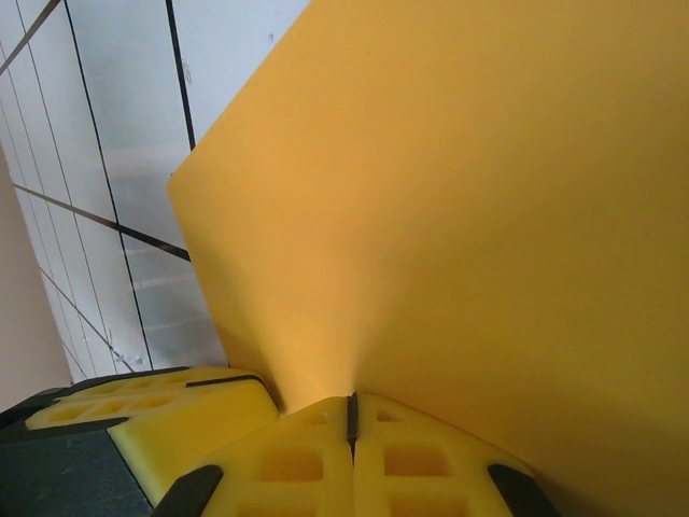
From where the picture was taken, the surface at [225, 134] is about eleven centimetres away.
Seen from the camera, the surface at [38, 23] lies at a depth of twenty-two centimetres.
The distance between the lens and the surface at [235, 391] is twelve centimetres.
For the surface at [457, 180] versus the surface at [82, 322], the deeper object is the surface at [82, 322].
